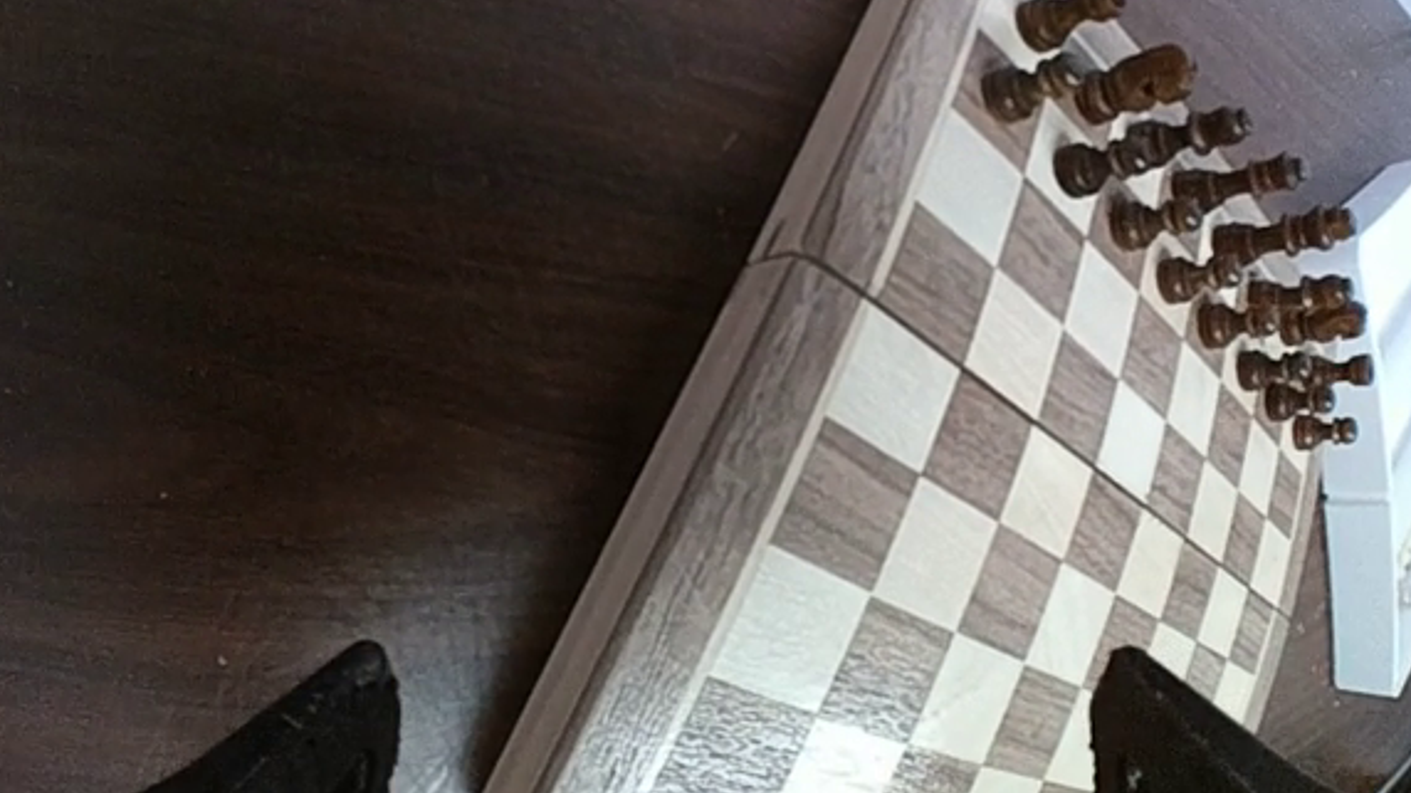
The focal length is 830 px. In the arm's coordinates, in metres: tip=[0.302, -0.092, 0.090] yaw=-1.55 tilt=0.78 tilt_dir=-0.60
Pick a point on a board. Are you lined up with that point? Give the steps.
Board: pixel (955, 470)
Where the gripper would land if lowered vertically: (551, 587)
Error right in the image ≈ 0.090 m
Error up in the image ≈ 0.024 m
Image right, in the arm's axes = (cos(yaw), sin(yaw)) = (cos(-1.55), sin(-1.55)) = (0.021, -1.000)
Image up, in the arm's axes = (-sin(yaw), cos(yaw)) = (1.000, 0.021)
Move = error right * image right + error up * image up = 0.090 * (0.021, -1.000) + 0.024 * (1.000, 0.021) = (0.026, -0.089) m
Goal = tip + move = (0.302, -0.092) + (0.026, -0.089) = (0.328, -0.181) m
Length of the move = sqrt(0.026^2 + (-0.089)^2) = 0.093 m
Lined up (within 0.02 m)? 0.093 >= 0.02, so no
